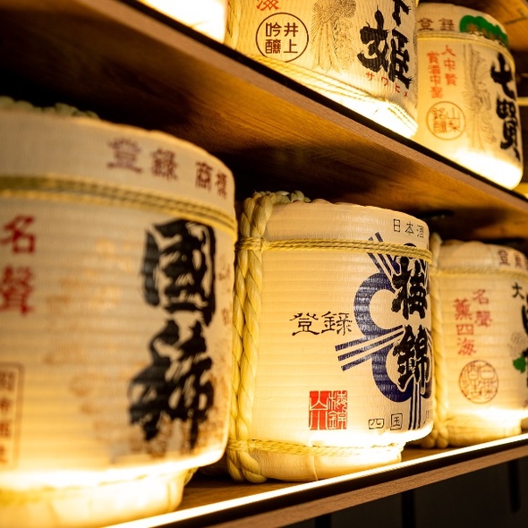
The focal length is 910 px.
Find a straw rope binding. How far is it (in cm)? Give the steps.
Pixel: (250, 331)
Edges: (258, 481), (287, 194)
Apparent span = √((287 - 258)² + (481 - 194)²) = 288 px
Actual span ≈ 43.3 cm
Depth = focal length × actual span / apparent span = 910 × 43.3 / 288 = 136.8 cm
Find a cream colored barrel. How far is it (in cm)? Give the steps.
Pixel: (327, 338)
Edges: (317, 478), (338, 204)
Apparent span = √((338 - 317)² + (478 - 204)²) = 275 px
Actual span ≈ 41.1 cm
Depth = focal length × actual span / apparent span = 910 × 41.1 / 275 = 136.0 cm
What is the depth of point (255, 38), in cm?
140.3
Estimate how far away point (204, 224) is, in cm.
114.1
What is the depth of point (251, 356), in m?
1.35
